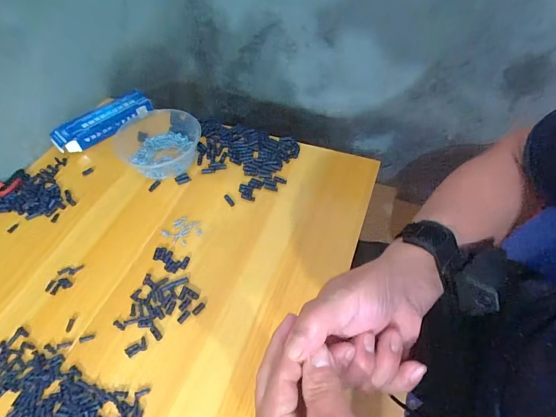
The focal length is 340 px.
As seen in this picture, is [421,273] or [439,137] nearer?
[421,273]

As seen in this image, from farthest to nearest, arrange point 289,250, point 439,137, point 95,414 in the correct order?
point 439,137 → point 289,250 → point 95,414

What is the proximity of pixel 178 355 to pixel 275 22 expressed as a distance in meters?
0.712

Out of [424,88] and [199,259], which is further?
[424,88]

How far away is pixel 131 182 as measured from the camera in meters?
0.565

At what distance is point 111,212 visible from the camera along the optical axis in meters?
0.538

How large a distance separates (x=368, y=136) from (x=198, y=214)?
0.685 m

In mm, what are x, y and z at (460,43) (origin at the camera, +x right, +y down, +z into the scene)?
(380, -343, 702)

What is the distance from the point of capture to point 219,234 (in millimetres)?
515

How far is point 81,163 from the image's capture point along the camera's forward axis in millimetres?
593

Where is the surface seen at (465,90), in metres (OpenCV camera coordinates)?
(0.454, -0.284, 0.814)

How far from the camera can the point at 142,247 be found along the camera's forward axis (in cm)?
49.8

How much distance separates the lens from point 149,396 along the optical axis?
38.4 cm

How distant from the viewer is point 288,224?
0.538 metres

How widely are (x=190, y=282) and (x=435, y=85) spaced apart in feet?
2.422

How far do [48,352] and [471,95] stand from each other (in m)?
0.969

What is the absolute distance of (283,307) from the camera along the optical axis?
1.489ft

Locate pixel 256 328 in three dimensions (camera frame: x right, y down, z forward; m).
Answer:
(-0.028, 0.155, 0.436)

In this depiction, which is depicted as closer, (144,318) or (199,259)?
(144,318)

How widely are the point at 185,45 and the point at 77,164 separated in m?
0.468

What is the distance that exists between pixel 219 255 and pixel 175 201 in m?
0.123

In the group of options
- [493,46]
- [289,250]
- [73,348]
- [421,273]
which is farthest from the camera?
[493,46]

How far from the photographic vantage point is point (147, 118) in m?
0.633
